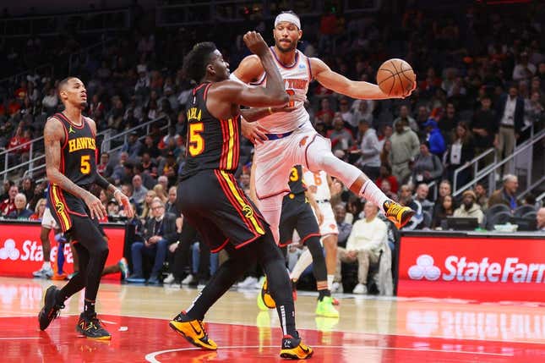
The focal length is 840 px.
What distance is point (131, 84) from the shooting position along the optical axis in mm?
24094

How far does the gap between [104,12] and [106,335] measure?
867 inches

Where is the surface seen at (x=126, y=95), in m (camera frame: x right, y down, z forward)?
(-4.13, -2.43, 23.84)

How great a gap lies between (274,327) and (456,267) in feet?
17.2

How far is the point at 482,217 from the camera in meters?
13.5

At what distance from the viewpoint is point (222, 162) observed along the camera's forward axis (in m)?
5.99

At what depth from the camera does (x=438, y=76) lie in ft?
60.2

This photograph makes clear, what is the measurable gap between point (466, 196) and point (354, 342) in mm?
7237

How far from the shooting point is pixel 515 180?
13.9 m

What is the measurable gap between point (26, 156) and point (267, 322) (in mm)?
15683

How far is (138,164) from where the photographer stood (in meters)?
18.9

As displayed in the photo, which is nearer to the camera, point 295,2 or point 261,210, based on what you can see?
point 261,210

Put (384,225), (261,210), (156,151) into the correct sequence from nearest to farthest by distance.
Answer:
(261,210) → (384,225) → (156,151)

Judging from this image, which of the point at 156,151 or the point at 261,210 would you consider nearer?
the point at 261,210

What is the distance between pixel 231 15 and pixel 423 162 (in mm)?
11239

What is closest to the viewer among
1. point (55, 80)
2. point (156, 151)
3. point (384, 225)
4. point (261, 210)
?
point (261, 210)

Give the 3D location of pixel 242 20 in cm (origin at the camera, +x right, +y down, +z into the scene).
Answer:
(-89, -469, 2467)

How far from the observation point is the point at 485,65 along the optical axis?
57.4 feet

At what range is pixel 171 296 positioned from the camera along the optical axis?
467 inches

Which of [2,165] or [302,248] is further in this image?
[2,165]

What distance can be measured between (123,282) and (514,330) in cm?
837

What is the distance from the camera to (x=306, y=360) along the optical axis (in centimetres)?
575

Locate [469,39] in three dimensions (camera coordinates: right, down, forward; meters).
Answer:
(4.54, -3.28, 19.48)
